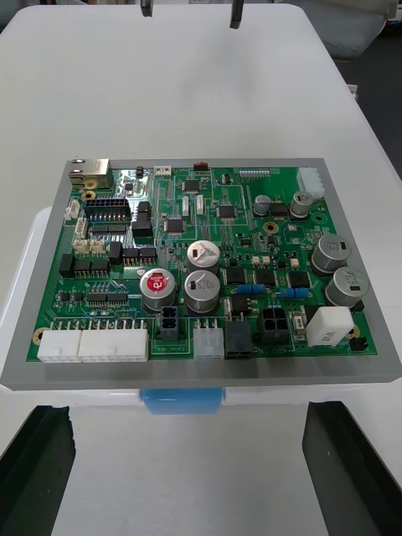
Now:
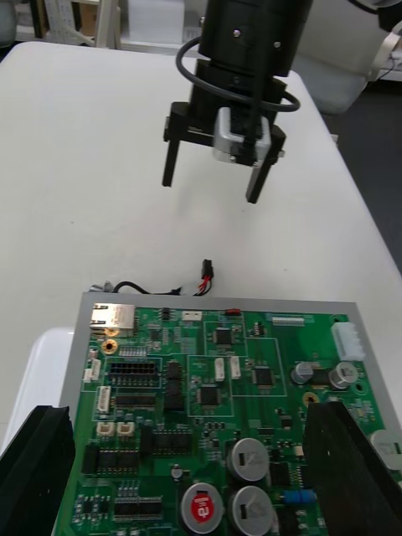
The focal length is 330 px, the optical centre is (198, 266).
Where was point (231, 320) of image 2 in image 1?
[200, 174]
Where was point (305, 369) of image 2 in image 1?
[263, 199]
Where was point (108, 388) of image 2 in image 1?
[85, 219]
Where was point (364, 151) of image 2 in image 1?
[388, 101]
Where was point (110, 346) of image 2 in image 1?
[89, 195]
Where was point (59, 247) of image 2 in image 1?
hidden
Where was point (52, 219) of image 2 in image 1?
[58, 156]
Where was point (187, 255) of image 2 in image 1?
hidden
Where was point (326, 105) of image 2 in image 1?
[340, 50]
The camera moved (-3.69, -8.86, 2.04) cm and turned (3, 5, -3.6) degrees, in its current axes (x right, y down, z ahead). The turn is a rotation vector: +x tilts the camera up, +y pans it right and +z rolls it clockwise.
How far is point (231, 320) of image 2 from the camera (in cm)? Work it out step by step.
In image 1: (200, 174)
Lens distortion: small
Corrected for the turn = (200, 174) rotated by (-3, -5, 3.6) degrees = (177, 192)
Disparity in y = 192 − 320 = -128 px
Pixels from centre = 192 − 266 = -74 px
Depth = (focal length × move down − pixels from centre × move ahead) ÷ disparity = (330 × (-8.86) − (-74) × 2.04) ÷ (-128) = (-2923.8 − (-150.96)) ÷ (-128) = -2772.84 ÷ (-128) = 21.7 cm
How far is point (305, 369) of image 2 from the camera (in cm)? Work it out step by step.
In image 1: (263, 199)
Lens distortion: small
Corrected for the turn = (263, 199) rotated by (-3, -5, 3.6) degrees = (237, 221)
Disparity in y = 221 − 369 = -148 px
Pixels from centre = 221 − 266 = -45 px
Depth = (focal length × move down − pixels from centre × move ahead) ÷ disparity = (330 × (-8.86) − (-45) × 2.04) ÷ (-148) = (-2923.8 − (-91.8)) ÷ (-148) = -2832 ÷ (-148) = 19.1 cm
